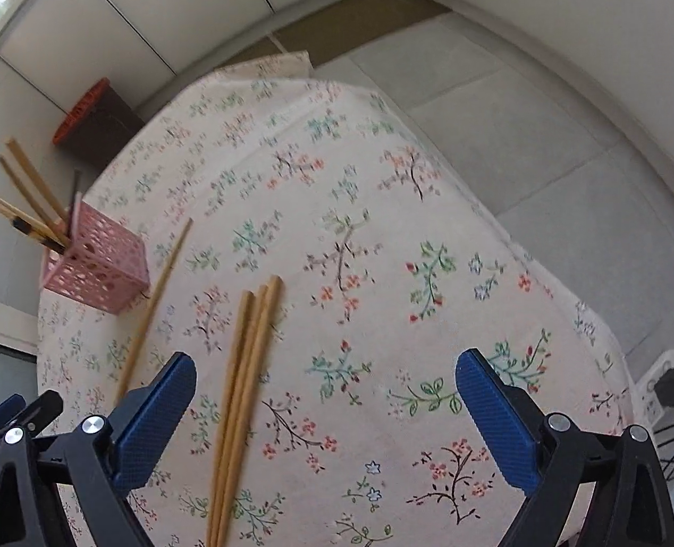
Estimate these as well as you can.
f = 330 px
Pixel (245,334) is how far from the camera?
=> I'd estimate 23.4 cm.
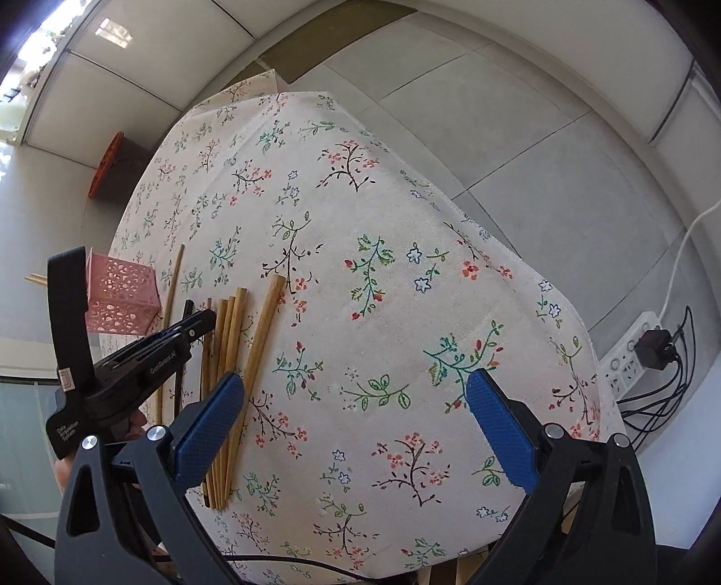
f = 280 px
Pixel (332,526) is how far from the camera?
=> I'd estimate 16.2 cm.
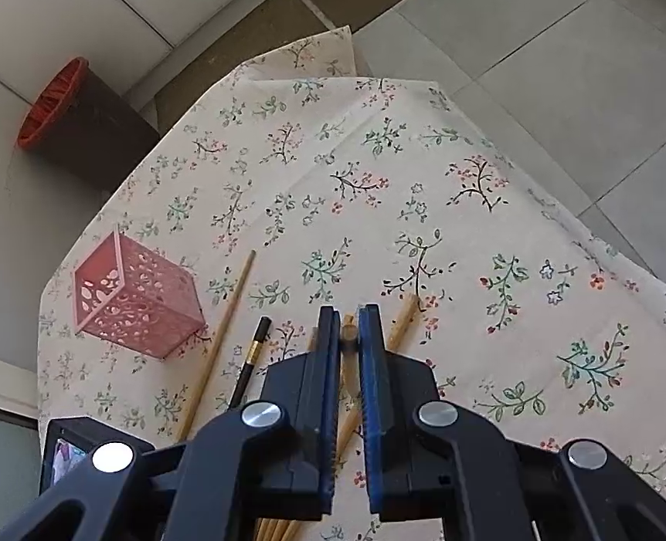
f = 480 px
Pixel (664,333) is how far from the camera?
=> I'd estimate 23.3 cm.
